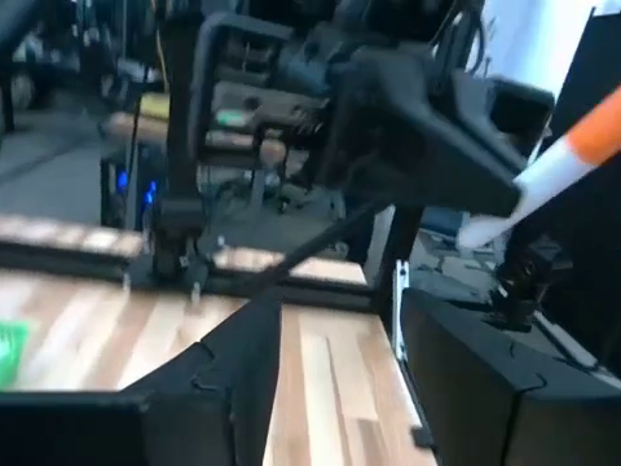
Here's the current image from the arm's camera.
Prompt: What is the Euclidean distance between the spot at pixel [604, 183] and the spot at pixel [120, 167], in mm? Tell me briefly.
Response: It's about 2637 millimetres.

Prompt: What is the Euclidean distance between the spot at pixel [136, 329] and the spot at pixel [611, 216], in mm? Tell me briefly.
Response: It's about 2372 millimetres.

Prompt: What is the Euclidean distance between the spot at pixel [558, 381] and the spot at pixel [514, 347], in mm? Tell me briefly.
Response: It's about 12 millimetres.

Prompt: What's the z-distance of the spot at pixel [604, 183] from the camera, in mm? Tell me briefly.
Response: Approximately 2191 millimetres.

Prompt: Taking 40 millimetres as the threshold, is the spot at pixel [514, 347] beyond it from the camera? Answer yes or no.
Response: Yes.

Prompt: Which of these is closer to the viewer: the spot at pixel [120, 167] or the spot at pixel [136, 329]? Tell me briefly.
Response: The spot at pixel [136, 329] sits closer.

